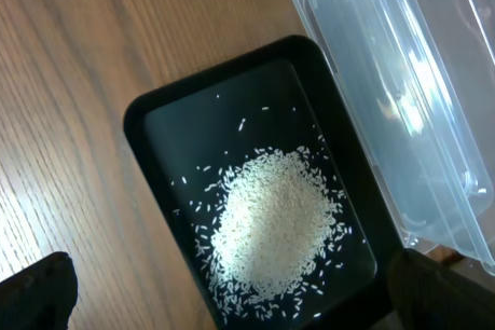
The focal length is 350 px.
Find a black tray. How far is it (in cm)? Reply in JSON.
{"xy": [152, 122], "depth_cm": 30.5}
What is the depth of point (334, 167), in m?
0.35
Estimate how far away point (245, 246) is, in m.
0.32
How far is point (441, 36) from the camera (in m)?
0.36
